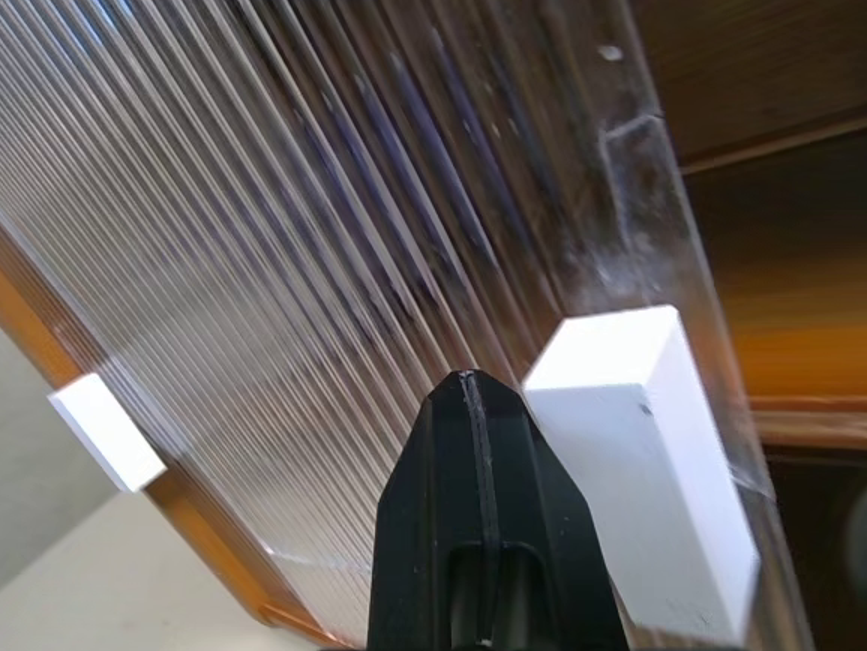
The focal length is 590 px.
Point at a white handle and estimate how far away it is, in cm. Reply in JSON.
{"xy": [645, 449], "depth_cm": 8.8}
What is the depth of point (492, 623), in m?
0.074
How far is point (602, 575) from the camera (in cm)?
7.0
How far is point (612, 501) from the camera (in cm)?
9.7
